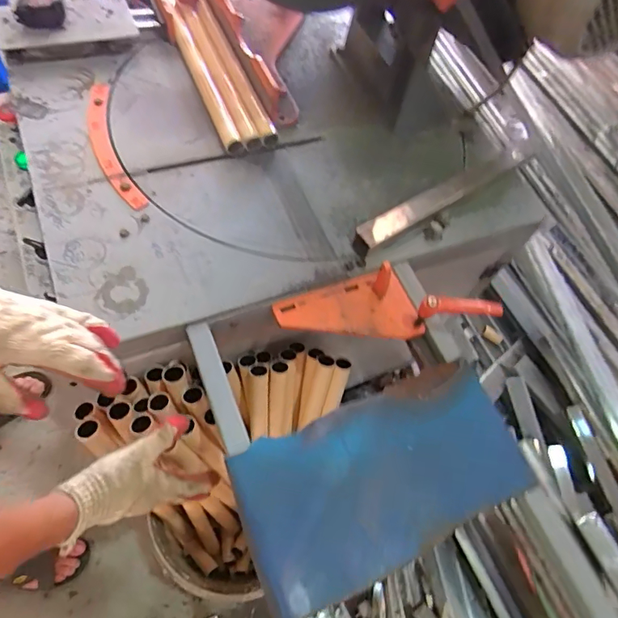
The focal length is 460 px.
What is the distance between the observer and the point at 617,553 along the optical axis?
89.5cm

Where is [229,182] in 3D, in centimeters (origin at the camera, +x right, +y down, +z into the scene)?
(-11.4, -18.1, 66.4)

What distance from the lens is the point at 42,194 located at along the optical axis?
0.61 metres

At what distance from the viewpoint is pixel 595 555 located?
0.91 metres

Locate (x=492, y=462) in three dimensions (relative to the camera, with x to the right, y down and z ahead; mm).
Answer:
(202, 169, 512)

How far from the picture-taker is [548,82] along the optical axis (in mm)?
1622

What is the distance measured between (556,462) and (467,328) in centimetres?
39.7

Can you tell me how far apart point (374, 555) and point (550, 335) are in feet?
2.87

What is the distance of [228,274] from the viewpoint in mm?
585

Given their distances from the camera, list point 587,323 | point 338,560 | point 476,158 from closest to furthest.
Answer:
point 338,560 → point 476,158 → point 587,323

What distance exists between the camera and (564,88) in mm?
1629

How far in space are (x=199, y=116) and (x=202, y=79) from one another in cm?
7.2

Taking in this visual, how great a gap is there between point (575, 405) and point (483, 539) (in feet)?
1.41

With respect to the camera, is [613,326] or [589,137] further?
[589,137]

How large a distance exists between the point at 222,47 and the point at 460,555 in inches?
40.03

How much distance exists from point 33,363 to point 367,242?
39.8cm

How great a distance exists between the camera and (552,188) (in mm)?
1463

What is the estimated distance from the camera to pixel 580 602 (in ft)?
1.57

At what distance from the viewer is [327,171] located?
686 mm

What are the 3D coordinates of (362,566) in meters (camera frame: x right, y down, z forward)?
(0.051, 0.245, 0.441)

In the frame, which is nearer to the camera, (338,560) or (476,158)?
(338,560)

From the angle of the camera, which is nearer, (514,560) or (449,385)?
(449,385)

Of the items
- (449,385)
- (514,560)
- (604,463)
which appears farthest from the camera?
(604,463)
